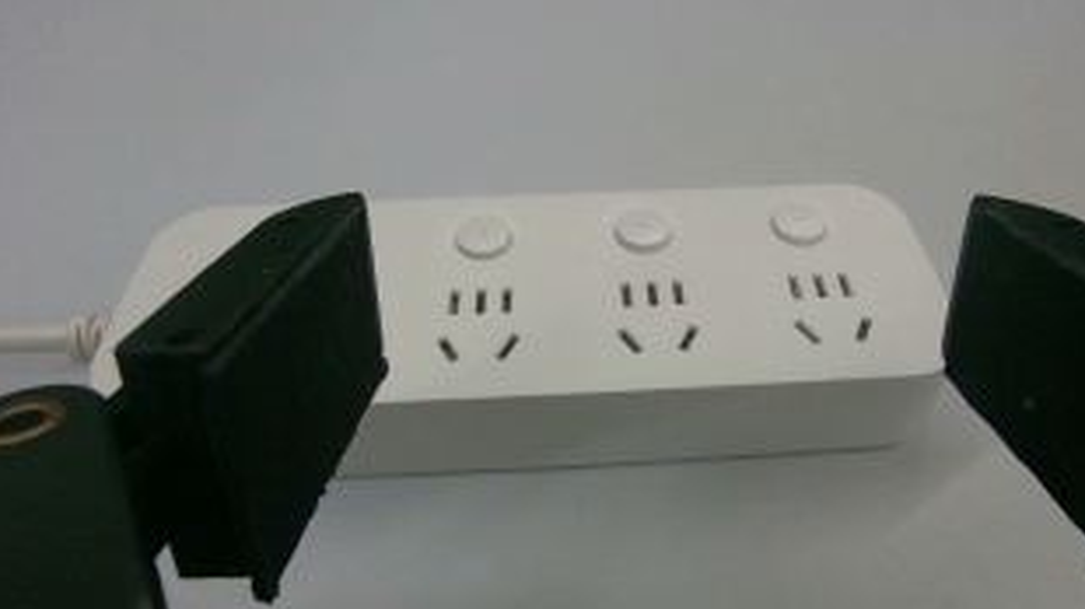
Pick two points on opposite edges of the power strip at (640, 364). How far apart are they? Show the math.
Real span ≈ 7.3 cm
Opposite edges: (635, 195), (644, 461)
Apparent span = √((644 − 635)² + (461 − 195)²) = 266 px
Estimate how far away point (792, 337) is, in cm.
18.0
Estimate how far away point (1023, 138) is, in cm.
28.6
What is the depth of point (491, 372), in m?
0.173
